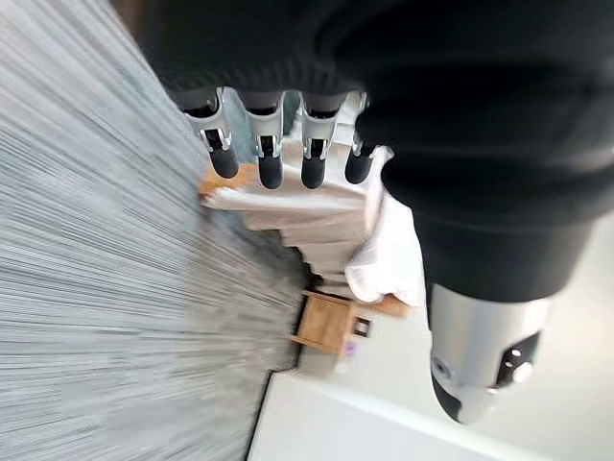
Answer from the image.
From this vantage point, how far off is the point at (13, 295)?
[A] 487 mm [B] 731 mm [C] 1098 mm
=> [A] 487 mm
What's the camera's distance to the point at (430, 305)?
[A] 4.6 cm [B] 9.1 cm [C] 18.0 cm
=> [B] 9.1 cm
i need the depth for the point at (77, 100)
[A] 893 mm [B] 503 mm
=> [B] 503 mm
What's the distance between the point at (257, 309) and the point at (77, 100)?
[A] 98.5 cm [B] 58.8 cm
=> [A] 98.5 cm
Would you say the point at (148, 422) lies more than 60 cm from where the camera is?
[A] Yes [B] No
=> [A] Yes
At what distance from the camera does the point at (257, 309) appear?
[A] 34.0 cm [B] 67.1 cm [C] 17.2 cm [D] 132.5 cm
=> [D] 132.5 cm
